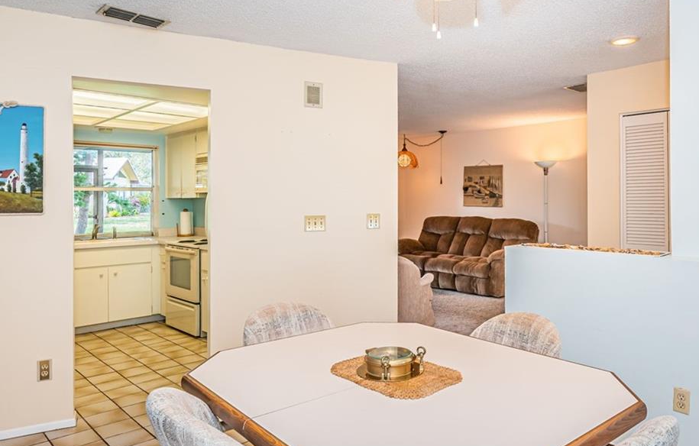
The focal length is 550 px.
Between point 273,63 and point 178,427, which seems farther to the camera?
point 273,63

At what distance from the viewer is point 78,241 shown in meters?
5.95

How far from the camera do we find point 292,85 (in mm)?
3903

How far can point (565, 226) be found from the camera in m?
6.89

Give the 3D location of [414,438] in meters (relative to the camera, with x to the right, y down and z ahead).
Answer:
(0.16, 0.54, 1.32)

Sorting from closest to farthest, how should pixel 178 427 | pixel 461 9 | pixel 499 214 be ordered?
pixel 178 427
pixel 461 9
pixel 499 214

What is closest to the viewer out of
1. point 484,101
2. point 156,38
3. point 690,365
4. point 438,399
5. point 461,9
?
point 438,399

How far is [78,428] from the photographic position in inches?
131

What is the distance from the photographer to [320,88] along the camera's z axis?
3977mm

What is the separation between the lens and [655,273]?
2.45 metres

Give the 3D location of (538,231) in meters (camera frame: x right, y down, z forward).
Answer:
(2.53, 0.11, 7.07)

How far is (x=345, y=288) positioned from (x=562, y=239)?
4.06 metres

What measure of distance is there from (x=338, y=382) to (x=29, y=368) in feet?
7.65

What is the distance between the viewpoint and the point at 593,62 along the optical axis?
3.92m

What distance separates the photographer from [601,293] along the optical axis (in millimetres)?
2701

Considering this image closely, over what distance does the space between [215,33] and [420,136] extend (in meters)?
5.85

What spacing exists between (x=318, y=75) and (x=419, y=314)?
78.8 inches

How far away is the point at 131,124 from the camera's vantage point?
19.7ft

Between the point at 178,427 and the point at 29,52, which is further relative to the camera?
the point at 29,52

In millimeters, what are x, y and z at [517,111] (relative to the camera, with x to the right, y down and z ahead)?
(1979, -1289, 6310)

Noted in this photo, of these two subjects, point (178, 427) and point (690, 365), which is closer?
point (178, 427)

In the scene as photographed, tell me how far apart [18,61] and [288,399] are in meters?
2.65

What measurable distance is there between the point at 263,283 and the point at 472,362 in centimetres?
214
